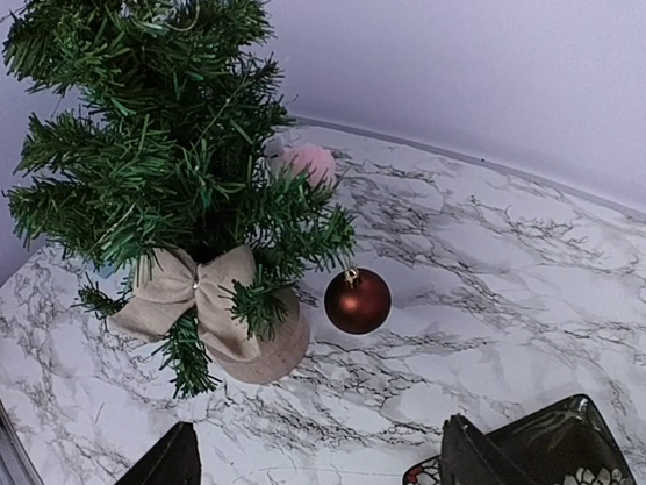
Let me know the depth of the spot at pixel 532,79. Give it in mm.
459
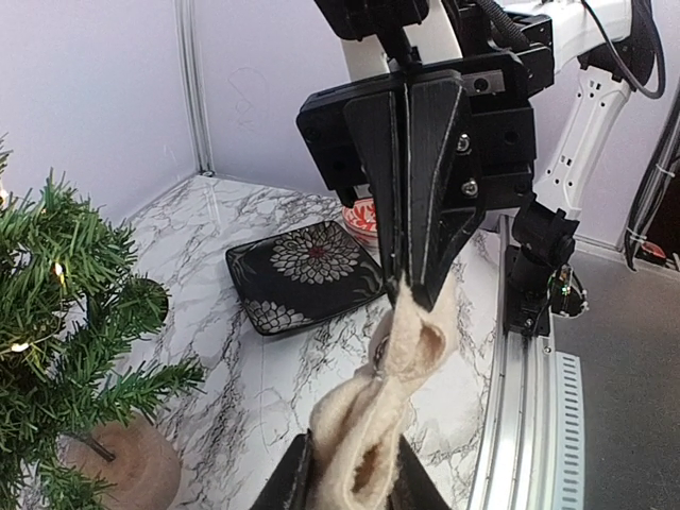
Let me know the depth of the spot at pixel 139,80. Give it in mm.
598
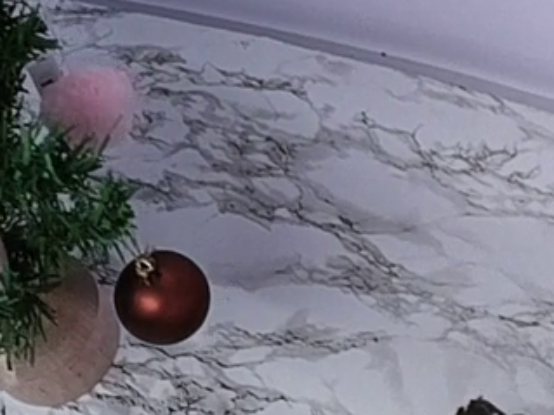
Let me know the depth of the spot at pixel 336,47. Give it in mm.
614
